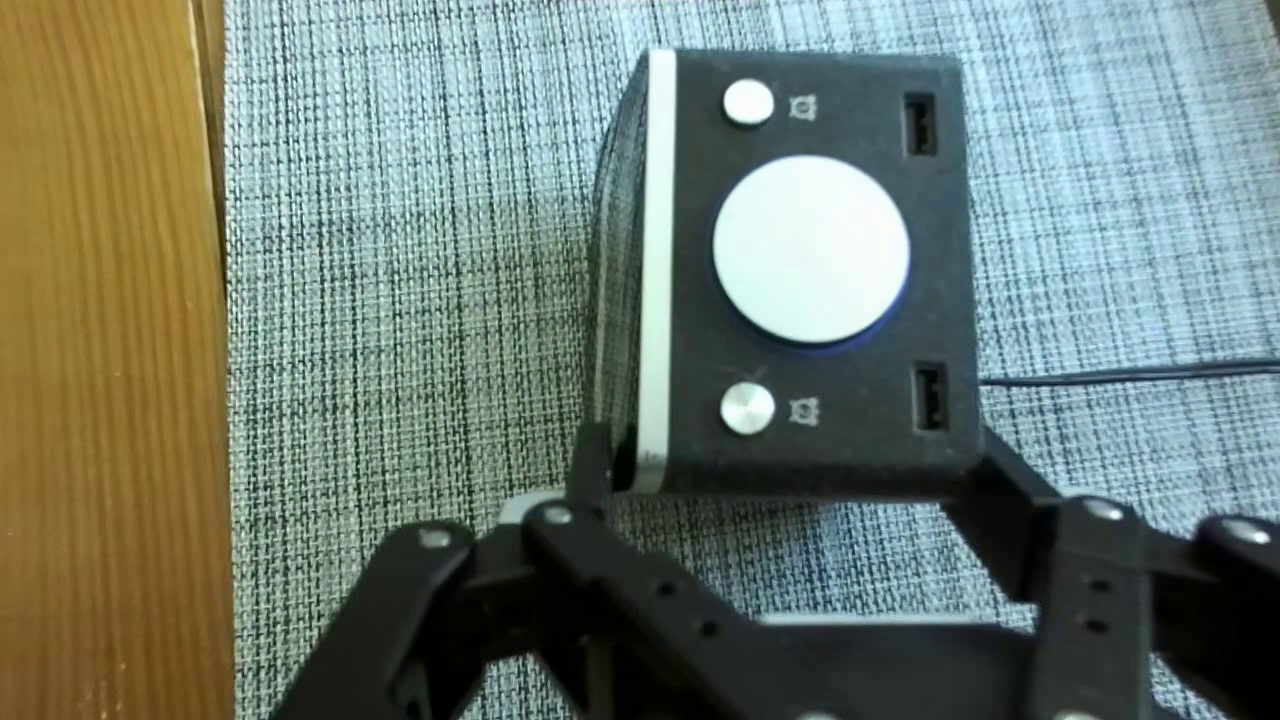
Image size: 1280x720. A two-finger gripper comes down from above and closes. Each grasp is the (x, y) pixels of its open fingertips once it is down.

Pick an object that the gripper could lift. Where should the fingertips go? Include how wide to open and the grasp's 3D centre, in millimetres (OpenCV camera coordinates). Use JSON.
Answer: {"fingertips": [[591, 374], [949, 422]], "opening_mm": 85, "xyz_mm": [30, 8, 172]}

